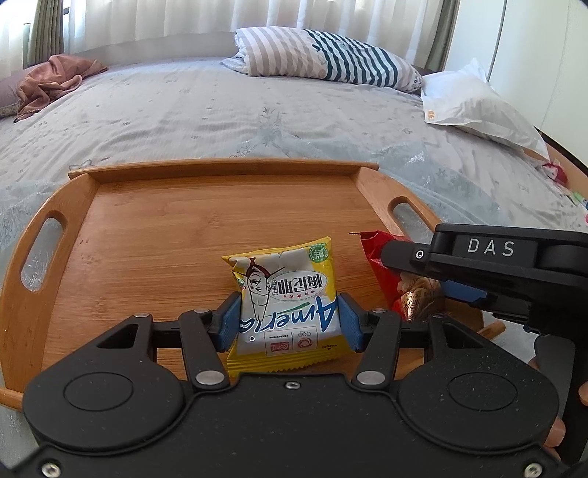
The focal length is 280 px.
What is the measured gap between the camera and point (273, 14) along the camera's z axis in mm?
1104

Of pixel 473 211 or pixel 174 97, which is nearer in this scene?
pixel 473 211

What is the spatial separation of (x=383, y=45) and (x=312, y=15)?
0.475 m

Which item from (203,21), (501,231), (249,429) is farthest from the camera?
(203,21)

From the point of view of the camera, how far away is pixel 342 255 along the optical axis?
0.743ft

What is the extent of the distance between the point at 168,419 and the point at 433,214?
261 millimetres

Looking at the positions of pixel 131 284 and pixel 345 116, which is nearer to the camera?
pixel 131 284

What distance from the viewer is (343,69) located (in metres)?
0.981

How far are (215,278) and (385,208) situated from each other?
0.608 ft

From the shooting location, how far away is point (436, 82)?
104.5 cm

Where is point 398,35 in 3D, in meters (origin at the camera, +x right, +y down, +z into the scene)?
(0.649, -1.207, 1.273)

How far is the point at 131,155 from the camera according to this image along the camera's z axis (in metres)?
0.319

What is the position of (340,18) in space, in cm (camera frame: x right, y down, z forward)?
(26.5, -119.7, 118.3)

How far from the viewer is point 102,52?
3.157ft

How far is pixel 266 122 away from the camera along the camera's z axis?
335mm

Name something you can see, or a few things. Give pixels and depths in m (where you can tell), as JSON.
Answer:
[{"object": "red snack packet", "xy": [379, 268]}, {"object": "white plastic bag", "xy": [474, 103], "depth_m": 0.687}, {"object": "bed", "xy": [221, 110], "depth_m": 0.493}, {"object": "crumpled brown cloth", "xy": [55, 81]}, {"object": "wooden tray", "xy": [165, 235], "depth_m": 0.211}, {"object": "striped pillow", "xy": [331, 55], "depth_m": 0.958}]

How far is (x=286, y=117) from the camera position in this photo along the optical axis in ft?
1.681

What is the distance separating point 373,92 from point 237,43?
0.605m
